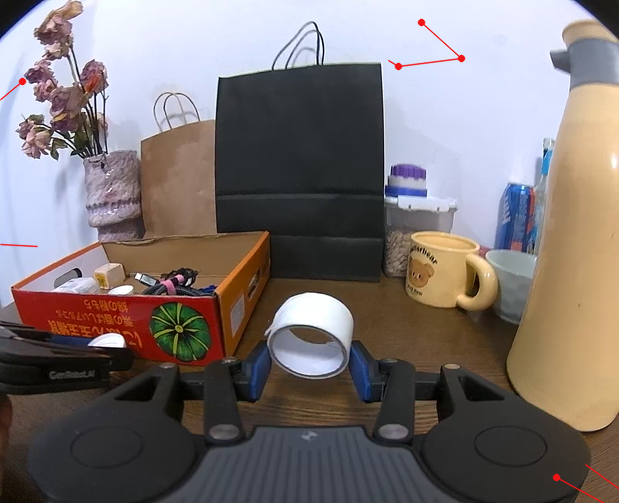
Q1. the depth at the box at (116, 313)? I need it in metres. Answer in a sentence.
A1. The depth is 0.216 m.

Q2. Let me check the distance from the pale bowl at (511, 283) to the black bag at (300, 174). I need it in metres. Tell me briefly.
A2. Somewhere around 0.310 m.

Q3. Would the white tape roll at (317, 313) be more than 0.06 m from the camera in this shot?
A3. Yes.

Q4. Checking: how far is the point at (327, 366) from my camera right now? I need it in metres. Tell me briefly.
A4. Roughly 0.141 m.

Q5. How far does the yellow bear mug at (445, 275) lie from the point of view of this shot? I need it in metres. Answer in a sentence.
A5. It's about 0.320 m away.

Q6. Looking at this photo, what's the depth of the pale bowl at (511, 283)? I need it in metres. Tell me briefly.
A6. 0.265 m from the camera.

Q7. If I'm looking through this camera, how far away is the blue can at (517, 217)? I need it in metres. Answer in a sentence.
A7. It's roughly 0.408 m from the lens.

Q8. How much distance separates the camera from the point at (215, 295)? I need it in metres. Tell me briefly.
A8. Somewhere near 0.213 m.

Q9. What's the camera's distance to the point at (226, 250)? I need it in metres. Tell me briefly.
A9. Roughly 0.427 m from the viewpoint.

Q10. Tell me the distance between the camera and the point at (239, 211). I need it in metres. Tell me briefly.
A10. Maybe 0.420 m.

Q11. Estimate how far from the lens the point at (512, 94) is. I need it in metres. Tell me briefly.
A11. Roughly 0.368 m.

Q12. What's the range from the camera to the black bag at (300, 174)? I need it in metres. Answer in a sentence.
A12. The camera is 0.390 m from the black bag at (300, 174).

